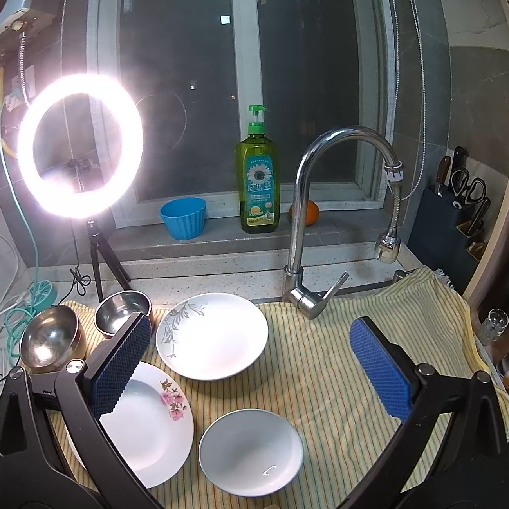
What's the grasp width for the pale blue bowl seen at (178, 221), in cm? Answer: I'd say 9.5 cm.
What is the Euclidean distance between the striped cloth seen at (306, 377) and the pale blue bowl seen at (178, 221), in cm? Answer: Around 39.8 cm.
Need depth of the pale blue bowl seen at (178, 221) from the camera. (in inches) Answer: About 20.1 in from the camera.
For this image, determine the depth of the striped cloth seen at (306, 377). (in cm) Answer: Approximately 31.1 cm.
